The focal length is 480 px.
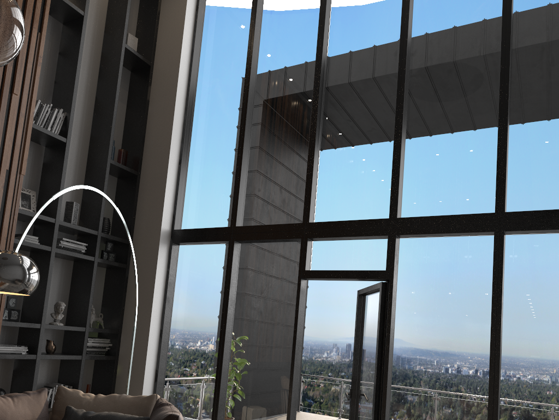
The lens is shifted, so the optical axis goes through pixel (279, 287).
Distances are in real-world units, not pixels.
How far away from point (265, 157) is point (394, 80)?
1.48m

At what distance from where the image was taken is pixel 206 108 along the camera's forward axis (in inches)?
221

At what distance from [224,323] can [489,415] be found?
2.60m

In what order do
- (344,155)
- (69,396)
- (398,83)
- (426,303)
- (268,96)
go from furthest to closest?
(268,96)
(344,155)
(398,83)
(426,303)
(69,396)

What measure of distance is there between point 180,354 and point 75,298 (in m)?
1.26

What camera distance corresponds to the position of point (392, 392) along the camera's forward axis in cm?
410

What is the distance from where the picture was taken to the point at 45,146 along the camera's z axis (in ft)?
16.1

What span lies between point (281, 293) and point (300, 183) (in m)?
1.13

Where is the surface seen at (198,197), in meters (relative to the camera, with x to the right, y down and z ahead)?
(-0.92, -1.04, 5.47)

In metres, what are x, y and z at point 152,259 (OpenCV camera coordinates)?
(-1.42, -0.32, 5.32)

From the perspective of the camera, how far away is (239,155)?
513cm

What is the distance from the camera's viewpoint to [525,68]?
393cm

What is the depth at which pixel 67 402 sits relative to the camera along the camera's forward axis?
347 centimetres

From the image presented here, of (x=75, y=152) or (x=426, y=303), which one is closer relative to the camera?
(x=426, y=303)

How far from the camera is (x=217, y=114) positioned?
18.1 ft

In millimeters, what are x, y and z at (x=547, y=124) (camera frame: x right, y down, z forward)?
(2125, -1295, 3791)

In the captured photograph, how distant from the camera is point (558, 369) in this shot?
3528 mm

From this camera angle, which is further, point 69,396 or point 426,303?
point 426,303

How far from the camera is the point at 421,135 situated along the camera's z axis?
14.1 feet

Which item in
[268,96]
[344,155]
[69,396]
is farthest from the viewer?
[268,96]

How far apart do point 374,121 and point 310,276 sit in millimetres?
1589

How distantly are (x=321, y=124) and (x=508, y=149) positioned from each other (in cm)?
179

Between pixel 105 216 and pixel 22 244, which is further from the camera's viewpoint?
pixel 105 216
